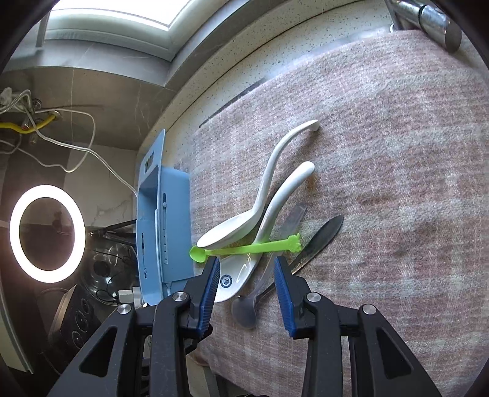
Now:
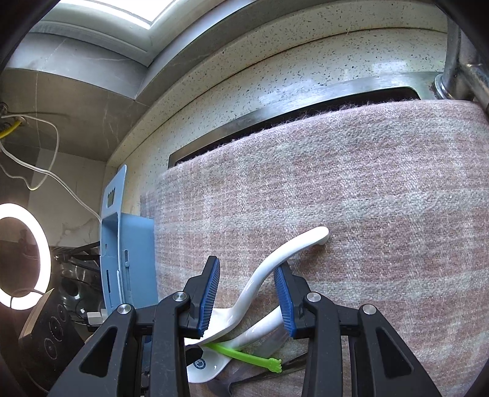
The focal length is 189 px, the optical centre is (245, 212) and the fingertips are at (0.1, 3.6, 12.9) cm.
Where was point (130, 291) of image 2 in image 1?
[165, 230]
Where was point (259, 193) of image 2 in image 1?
[269, 116]
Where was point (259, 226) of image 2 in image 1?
[272, 135]
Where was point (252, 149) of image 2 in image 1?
[261, 92]
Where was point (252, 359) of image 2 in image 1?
[275, 245]
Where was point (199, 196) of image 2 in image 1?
[226, 134]
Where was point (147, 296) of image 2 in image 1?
[181, 236]
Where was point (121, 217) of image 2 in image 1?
[161, 168]
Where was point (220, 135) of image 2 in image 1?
[239, 94]
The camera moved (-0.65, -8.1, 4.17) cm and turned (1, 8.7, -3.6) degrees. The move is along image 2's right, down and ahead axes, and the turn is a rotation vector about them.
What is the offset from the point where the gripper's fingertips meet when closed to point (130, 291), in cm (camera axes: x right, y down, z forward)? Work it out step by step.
In image 1: (165, 230)
Lens distortion: too large to triangulate
Estimated depth ~ 19.5 cm
Right of the camera ~ -14.9 cm
Down from the camera ~ 10.3 cm
From the fingertips = (right, down, depth) - fingertips = (-14.9, 10.3, 19.5) - (0.1, 3.6, 12.9) = (-15.0, 6.7, 6.6) cm
Between the fingers? no
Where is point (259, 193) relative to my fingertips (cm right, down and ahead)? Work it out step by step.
In image 1: (269, 116)
Lens distortion: too large to triangulate
Estimated depth ~ 13.6 cm
Right of the camera = (x - centre x) * depth / focal length = (259 - 245) * 13.6 / 189 = 1.0 cm
Down from the camera = (y - centre y) * depth / focal length = (193 - 212) * 13.6 / 189 = -1.4 cm
From the fingertips = (right, down, depth) - fingertips = (1.0, -1.4, 13.6) - (0.1, 3.6, 12.9) = (0.9, -5.0, 0.7) cm
Between the fingers? no
